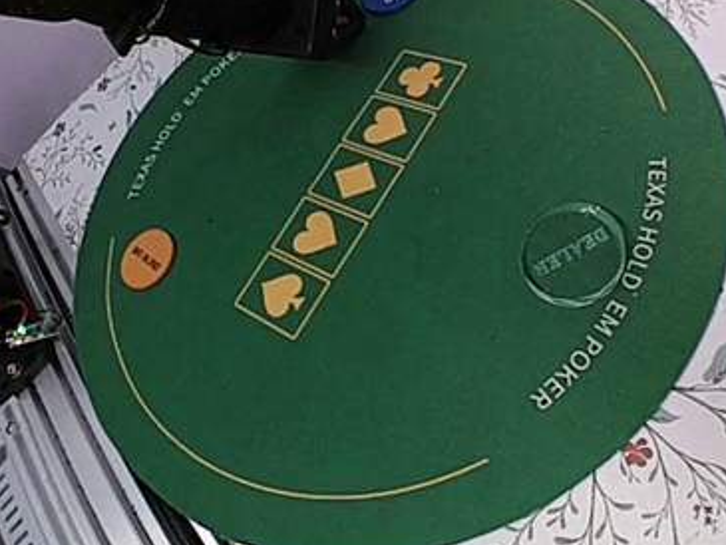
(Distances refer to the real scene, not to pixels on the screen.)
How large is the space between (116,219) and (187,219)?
0.249 feet

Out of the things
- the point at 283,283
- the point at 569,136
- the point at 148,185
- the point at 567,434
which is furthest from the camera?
the point at 148,185

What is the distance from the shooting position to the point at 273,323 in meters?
0.42

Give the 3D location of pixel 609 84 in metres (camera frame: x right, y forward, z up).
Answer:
(0.160, 0.408, 0.120)

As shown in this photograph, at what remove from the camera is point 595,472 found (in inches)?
12.49

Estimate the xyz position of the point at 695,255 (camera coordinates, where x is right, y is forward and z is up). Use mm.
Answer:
(182, 342, 9)

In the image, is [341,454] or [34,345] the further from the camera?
[34,345]

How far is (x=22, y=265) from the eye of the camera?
0.55m

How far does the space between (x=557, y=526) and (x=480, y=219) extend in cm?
18.2

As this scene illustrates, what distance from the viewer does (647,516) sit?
29.8 cm

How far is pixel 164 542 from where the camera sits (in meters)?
0.39

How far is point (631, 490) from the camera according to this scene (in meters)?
0.31

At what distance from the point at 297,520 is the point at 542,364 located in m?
0.16

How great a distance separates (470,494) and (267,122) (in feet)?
1.02

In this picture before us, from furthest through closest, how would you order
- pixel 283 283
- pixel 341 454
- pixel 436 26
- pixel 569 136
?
1. pixel 436 26
2. pixel 283 283
3. pixel 569 136
4. pixel 341 454

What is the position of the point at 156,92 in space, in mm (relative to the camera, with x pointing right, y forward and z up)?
(-185, 580, 164)

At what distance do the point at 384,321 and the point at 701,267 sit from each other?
0.18 m

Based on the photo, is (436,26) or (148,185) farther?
(148,185)

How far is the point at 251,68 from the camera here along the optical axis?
541 millimetres

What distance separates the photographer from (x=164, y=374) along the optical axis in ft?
1.44

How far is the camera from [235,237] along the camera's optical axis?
46.5 cm

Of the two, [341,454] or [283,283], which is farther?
[283,283]

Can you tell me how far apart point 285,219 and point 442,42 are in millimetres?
174
